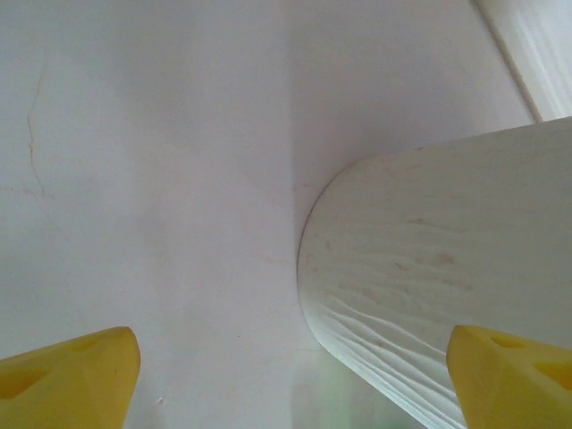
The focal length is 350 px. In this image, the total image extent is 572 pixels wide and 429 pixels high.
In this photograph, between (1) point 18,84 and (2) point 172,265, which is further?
(2) point 172,265

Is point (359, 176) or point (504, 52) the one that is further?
point (504, 52)

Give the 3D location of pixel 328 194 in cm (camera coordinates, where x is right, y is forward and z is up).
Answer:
(3.8, 31.6, 1.8)

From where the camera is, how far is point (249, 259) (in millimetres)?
293

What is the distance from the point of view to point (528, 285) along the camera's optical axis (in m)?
0.149

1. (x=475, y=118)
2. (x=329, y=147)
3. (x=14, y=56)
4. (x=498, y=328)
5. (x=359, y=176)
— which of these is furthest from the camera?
(x=475, y=118)

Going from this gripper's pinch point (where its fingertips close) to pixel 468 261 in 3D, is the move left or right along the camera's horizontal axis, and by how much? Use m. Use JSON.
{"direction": "right", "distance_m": 0.090}

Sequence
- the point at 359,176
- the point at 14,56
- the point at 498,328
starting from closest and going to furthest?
1. the point at 498,328
2. the point at 14,56
3. the point at 359,176

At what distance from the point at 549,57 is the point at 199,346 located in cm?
56.8

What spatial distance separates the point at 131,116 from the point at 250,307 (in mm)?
174

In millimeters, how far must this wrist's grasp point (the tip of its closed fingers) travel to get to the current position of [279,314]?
224

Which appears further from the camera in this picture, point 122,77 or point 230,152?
point 230,152

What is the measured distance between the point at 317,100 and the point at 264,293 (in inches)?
7.05

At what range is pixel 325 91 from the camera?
32.4 cm

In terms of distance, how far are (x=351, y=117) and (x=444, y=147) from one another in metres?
0.117

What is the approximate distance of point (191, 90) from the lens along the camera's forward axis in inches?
10.26

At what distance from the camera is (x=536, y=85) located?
20.27 inches

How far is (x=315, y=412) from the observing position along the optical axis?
13.35 inches

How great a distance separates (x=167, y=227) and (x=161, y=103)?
0.089 m

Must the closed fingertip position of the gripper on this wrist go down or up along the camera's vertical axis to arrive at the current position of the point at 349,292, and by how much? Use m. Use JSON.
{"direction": "down", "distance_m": 0.021}

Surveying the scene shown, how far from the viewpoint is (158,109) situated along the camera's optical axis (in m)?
0.250

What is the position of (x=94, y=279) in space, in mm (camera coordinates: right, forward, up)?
(-129, 234, -44)

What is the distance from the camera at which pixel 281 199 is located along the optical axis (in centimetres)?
30.5

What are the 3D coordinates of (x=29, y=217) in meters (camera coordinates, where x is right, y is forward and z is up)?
(-0.158, 0.214, -0.002)

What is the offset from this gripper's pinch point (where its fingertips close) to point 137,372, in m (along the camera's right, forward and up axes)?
(-0.043, 0.003, -0.009)

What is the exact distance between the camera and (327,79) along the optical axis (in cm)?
32.4

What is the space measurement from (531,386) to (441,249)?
5.29 inches
